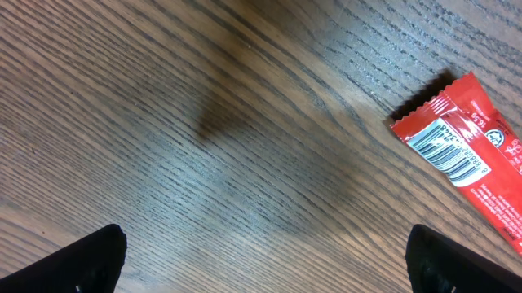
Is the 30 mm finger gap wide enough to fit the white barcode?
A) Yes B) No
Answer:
A) Yes
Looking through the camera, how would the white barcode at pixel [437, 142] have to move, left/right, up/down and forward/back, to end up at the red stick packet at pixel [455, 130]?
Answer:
6 mm to the right, 5 mm up, 3 mm back
